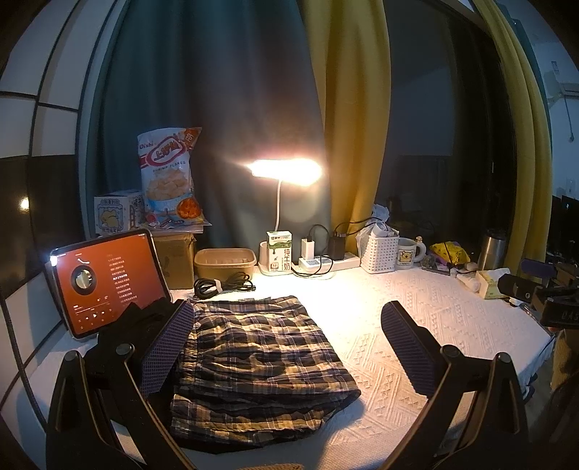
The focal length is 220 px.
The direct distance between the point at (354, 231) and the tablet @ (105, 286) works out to 67.5 cm.
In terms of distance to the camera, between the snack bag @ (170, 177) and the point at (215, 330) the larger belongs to the snack bag @ (170, 177).
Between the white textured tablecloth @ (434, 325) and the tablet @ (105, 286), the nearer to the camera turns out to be the tablet.
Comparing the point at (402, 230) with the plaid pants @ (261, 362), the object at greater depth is the point at (402, 230).
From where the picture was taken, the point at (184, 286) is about 50.4 cm away.
